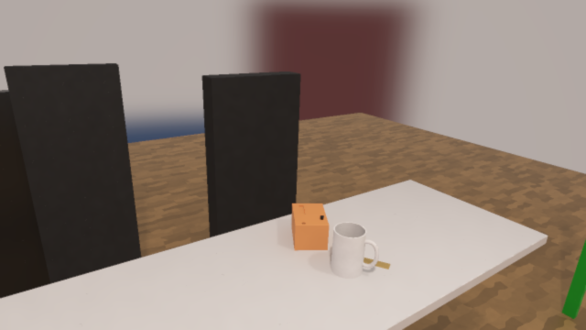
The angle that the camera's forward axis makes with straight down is 70°.
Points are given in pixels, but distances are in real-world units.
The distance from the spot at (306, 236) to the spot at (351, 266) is 16 cm.
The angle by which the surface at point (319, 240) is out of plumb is 0°.
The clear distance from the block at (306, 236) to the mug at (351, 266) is 5 cm.
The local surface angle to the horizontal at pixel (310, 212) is 0°.
